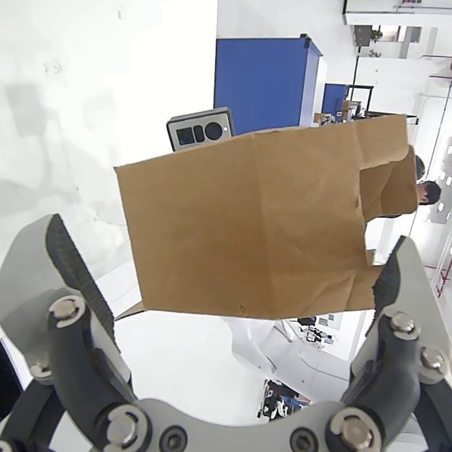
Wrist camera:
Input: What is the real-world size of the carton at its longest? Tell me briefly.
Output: Roughly 14.9 centimeters.
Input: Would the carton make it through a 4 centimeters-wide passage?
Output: no
